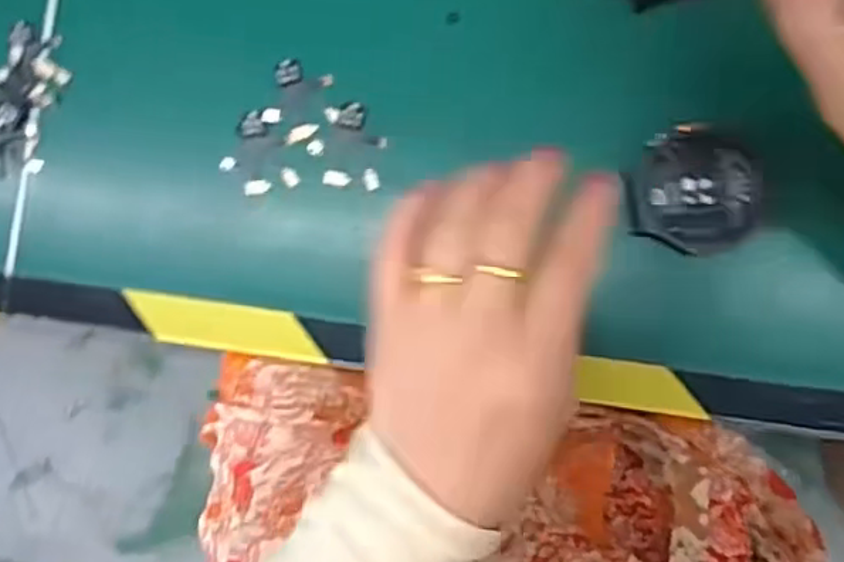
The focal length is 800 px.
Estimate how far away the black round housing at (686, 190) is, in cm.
30.9
